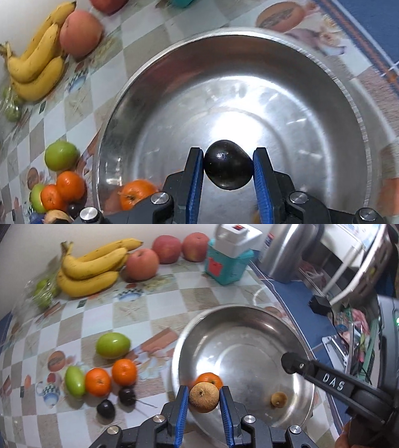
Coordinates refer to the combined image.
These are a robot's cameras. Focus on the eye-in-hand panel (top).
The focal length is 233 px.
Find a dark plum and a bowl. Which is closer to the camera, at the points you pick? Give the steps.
Dark plum: pixel (228, 165), depth ≈ 11.2 cm
Bowl: pixel (348, 107), depth ≈ 13.9 cm
Comparison: 11.2 < 13.9
Closer: dark plum
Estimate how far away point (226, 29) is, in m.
0.19
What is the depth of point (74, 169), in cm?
24.4
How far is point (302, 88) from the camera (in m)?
0.18
